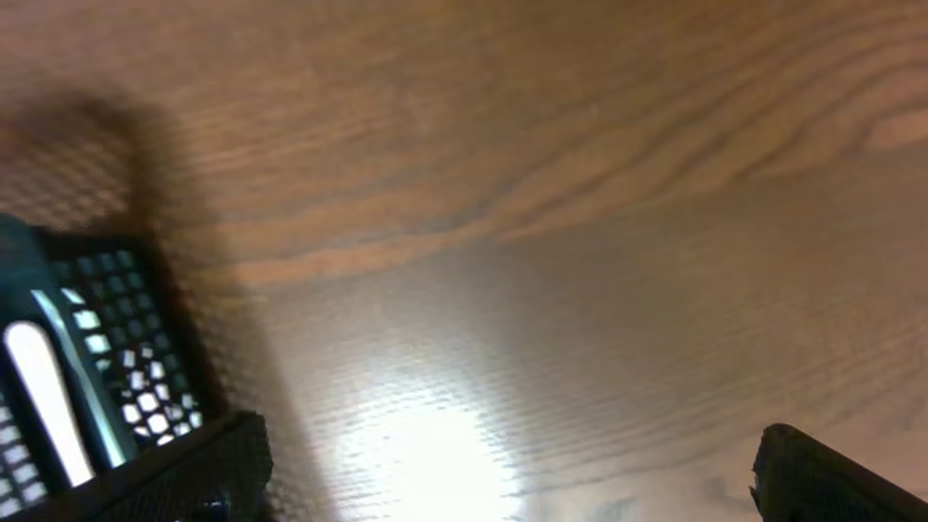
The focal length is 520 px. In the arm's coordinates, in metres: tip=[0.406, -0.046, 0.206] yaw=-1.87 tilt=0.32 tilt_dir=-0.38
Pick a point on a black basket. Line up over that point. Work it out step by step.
Black basket: pixel (84, 284)
Spot straight below the gripper: (499, 286)
Gap right in the image: about -0.198 m
Gap up in the image: about 0.008 m
Image right, in the arm's axes = (cos(yaw), sin(yaw)) = (cos(-1.87), sin(-1.87)) = (-0.295, -0.956)
Image up, in the arm's axes = (-sin(yaw), cos(yaw)) = (0.956, -0.295)
Move = gap right * image right + gap up * image up = -0.198 * (-0.295, -0.956) + 0.008 * (0.956, -0.295) = (0.066, 0.187) m
New position = tip + move = (0.406, -0.046) + (0.066, 0.187) = (0.472, 0.141) m
Distance to move = sqrt(0.066^2 + 0.187^2) = 0.198 m
Lined up to begin with (within 0.02 m)? 0.198 >= 0.02, so no
